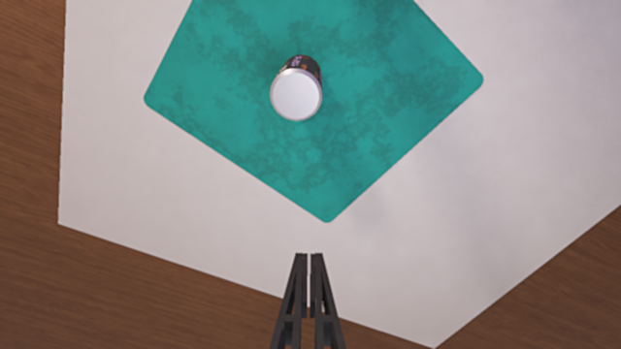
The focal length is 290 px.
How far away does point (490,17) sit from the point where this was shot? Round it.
About 17 inches.
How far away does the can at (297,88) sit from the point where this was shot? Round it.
About 14 inches.
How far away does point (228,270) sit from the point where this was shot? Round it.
About 28 inches.
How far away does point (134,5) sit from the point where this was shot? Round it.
About 17 inches.
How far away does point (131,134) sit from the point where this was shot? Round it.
About 21 inches.
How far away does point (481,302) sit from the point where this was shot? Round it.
About 29 inches.
